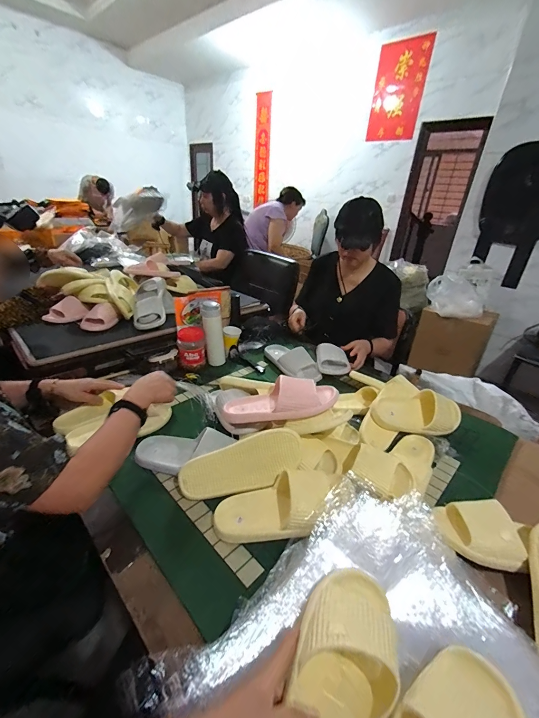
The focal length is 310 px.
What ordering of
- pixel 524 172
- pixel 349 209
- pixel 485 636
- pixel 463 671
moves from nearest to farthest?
pixel 463 671 < pixel 485 636 < pixel 349 209 < pixel 524 172

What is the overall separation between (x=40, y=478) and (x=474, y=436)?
932 millimetres

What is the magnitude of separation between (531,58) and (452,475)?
2234 millimetres

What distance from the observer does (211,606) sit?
460mm

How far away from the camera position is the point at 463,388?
3.619 feet

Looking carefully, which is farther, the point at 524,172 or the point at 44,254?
the point at 524,172

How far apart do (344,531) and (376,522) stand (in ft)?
0.168

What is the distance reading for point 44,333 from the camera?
1016mm

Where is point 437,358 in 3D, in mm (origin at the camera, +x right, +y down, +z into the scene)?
(1119, -5, 2070)

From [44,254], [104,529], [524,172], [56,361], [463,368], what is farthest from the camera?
[463,368]

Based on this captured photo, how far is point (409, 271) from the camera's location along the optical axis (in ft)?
7.302

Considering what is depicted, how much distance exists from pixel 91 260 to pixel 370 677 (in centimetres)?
199.1

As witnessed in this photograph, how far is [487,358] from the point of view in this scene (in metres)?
2.095

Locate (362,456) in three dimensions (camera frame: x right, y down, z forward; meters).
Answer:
(0.191, 0.199, 0.632)

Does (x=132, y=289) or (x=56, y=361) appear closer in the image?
(x=56, y=361)

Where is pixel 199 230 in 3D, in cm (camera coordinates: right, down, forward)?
(-43.5, -80.3, 193.5)

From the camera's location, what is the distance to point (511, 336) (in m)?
1.959

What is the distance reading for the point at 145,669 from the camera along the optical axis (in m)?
0.390

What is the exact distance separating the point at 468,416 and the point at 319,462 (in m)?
0.508

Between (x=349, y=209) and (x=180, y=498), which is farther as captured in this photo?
(x=349, y=209)

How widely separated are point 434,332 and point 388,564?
189.8cm

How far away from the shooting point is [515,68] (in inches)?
64.95

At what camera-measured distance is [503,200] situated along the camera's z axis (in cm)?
178.5
